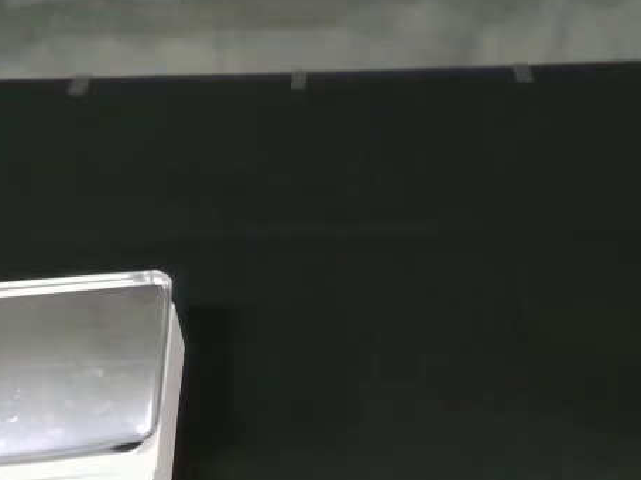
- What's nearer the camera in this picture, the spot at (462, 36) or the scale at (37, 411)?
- The scale at (37, 411).
